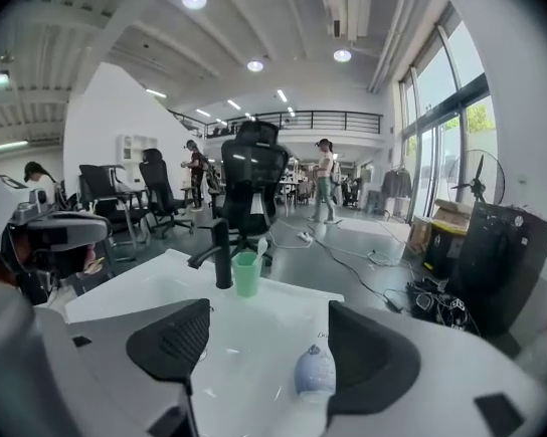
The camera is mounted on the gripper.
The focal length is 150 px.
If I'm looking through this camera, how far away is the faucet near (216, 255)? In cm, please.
roughly 34.1cm
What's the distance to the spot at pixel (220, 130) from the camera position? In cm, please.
roughly 554.4cm
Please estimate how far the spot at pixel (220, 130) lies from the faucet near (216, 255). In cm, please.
roughly 668.6cm
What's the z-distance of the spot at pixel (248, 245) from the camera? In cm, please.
roughly 147.0cm
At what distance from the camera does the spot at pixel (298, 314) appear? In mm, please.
roughly 301mm
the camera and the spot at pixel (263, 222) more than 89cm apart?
yes
